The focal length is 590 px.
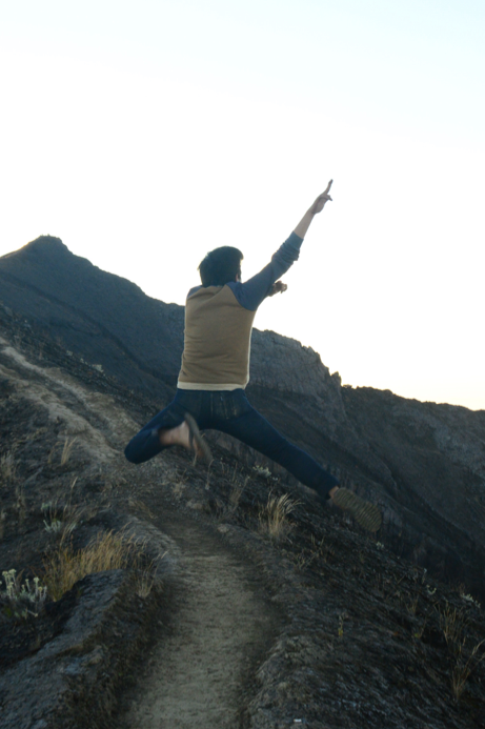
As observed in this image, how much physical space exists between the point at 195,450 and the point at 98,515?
4.85ft

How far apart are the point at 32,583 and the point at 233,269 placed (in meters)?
2.69

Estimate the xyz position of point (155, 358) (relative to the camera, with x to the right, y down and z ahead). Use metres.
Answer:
(-4.12, -0.28, 27.83)

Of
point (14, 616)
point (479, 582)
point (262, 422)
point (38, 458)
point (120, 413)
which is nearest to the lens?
point (14, 616)

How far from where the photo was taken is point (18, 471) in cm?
682

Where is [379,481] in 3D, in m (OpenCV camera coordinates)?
(6.19, 5.32, 27.03)

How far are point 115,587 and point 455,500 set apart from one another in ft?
88.4

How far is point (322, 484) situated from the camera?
4.42 metres

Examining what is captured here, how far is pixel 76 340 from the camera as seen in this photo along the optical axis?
2444 cm

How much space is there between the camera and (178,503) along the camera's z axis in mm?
6094

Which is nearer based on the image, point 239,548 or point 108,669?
point 108,669

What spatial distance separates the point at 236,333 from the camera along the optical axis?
4.30 metres

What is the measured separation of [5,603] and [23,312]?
71.0ft

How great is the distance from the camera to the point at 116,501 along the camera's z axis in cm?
566

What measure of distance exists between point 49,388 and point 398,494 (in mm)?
19852

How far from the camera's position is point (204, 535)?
17.2ft

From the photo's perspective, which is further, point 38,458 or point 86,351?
point 86,351

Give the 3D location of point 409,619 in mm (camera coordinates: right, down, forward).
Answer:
(1364, 2082, 4833)

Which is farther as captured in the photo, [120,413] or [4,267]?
[4,267]

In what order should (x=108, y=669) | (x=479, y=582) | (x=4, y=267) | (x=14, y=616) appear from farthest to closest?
1. (x=4, y=267)
2. (x=479, y=582)
3. (x=14, y=616)
4. (x=108, y=669)

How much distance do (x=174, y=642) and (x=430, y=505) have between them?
2586 centimetres

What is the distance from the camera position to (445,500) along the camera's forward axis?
27.7 m

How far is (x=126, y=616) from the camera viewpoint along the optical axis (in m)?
3.31
